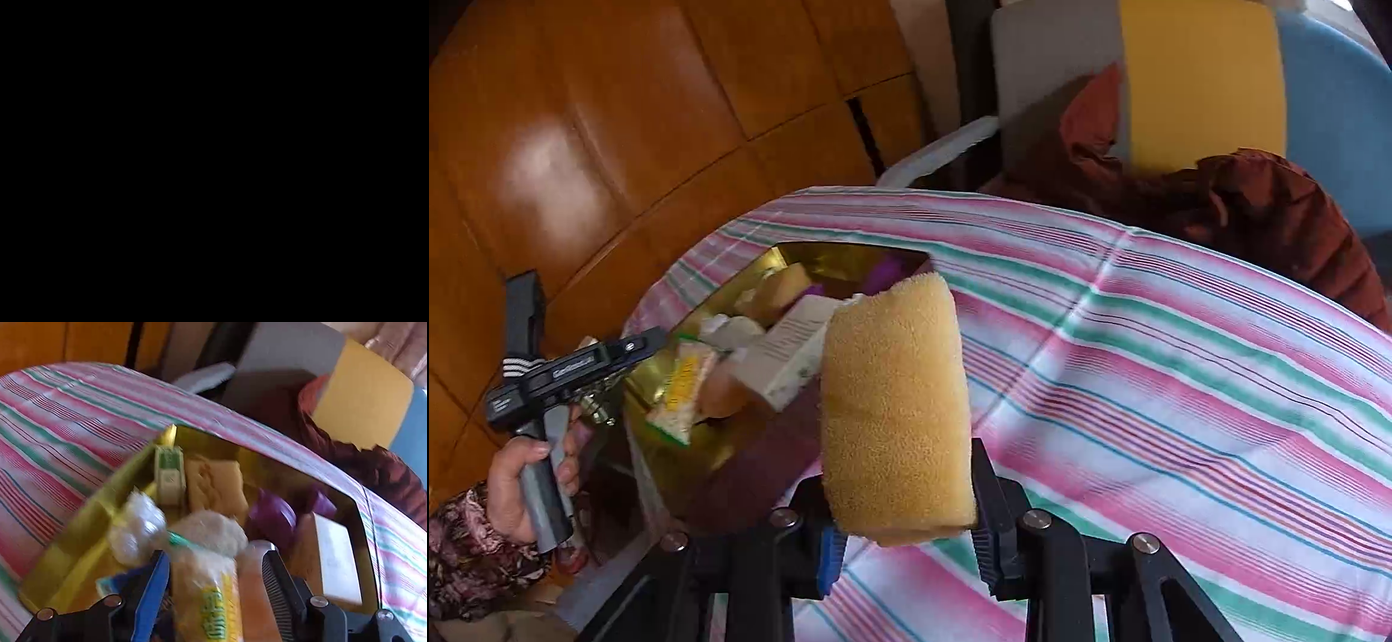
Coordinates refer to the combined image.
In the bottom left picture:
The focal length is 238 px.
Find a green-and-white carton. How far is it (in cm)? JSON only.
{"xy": [170, 474], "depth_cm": 24.7}
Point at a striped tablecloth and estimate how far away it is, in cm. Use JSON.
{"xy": [28, 439], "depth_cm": 25.9}
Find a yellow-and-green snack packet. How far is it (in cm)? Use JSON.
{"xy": [208, 612], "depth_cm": 12.9}
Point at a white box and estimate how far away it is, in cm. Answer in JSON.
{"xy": [336, 562], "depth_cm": 18.7}
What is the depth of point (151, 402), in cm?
42.9
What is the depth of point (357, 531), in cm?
25.6
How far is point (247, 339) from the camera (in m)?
0.90
